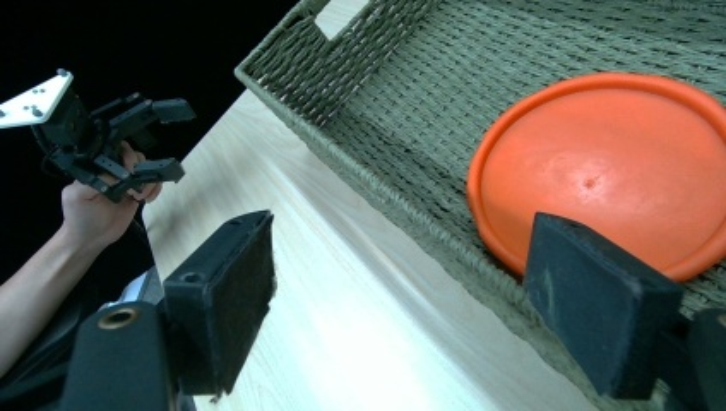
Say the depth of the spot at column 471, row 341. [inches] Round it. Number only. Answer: 9
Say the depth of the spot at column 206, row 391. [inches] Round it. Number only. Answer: 3
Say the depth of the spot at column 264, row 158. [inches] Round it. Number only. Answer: 19
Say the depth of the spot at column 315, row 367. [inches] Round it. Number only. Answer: 12
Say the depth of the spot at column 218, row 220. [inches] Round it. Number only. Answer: 18
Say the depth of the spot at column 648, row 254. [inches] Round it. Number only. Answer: 8
